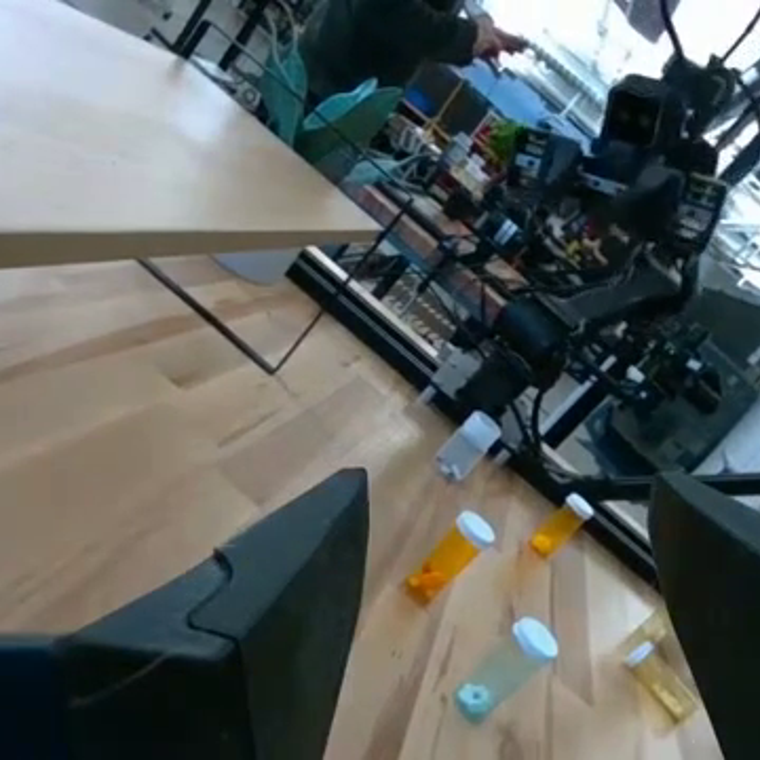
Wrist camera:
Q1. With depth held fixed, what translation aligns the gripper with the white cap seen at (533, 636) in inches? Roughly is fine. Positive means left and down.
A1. (-1, 8)

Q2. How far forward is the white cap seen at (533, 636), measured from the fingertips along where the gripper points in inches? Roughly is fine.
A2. 8

